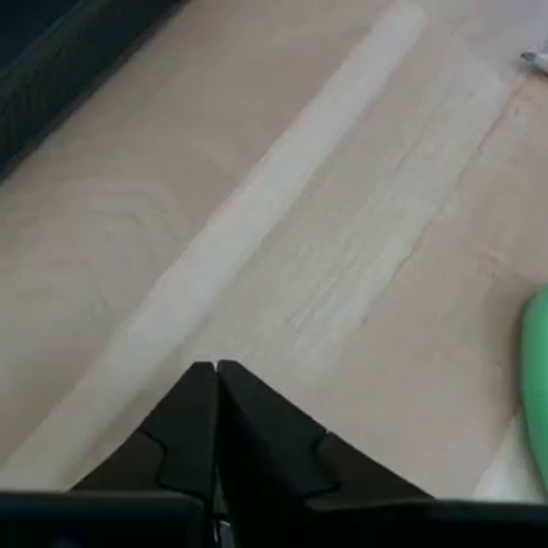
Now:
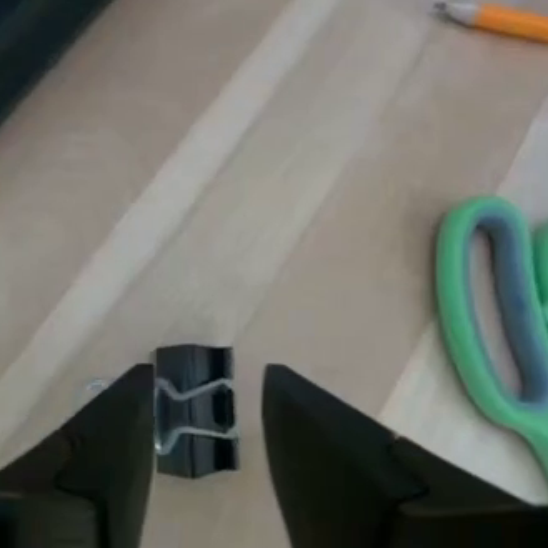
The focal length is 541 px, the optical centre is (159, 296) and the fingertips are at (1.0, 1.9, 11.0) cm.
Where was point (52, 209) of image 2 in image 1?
[76, 264]
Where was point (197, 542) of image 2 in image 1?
out of view
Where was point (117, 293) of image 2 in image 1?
[149, 368]
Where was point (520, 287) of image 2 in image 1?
out of view
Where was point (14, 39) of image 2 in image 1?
[42, 66]
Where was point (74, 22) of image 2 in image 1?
[115, 51]
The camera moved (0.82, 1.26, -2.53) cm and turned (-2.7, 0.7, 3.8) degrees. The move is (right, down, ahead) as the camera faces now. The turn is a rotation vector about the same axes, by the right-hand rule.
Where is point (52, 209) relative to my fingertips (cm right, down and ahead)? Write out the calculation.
In image 1: (76, 264)
Lens distortion: small
Without the rotation = (76, 264) rotated by (2.7, -0.7, -3.8) degrees = (66, 244)
Disparity in y = 244 - 209 = 35 px
Pixels from centre = 244 - 296 = -52 px
Depth = (focal length * move down - pixels from centre * move ahead) / disparity = (541 * 1.26 - (-52) * (-2.53)) / 35 = (681.66 - 131.56) / 35 = 550.1 / 35 = 15.7 cm
Right of the camera = (x - centre x) * depth / focal length = (52 - 159) * 15.7 / 541 = -3.1 cm
Down from the camera = (y - centre y) * depth / focal length = (209 - 296) * 15.7 / 541 = -2.5 cm
Offset = (right, down, depth) - fingertips = (-3.1, -2.5, 15.7) - (1.0, 1.9, 11.0) = (-4.1, -4.4, 4.7) cm
Between the fingers? no
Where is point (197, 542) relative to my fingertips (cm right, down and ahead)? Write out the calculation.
In image 1: out of view, so can't triangulate
Depth: about 14.2 cm
Right of the camera = (x - centre x) * depth / focal length = (197 - 159) * 14.2 / 541 = 1.0 cm
Down from the camera = (y - centre y) * depth / focal length = (542 - 296) * 14.2 / 541 = 6.5 cm
Offset = (right, down, depth) - fingertips = (1.0, 6.5, 14.2) - (1.0, 1.9, 11.0) = (0.0, 4.6, 3.2) cm
Between the fingers? no
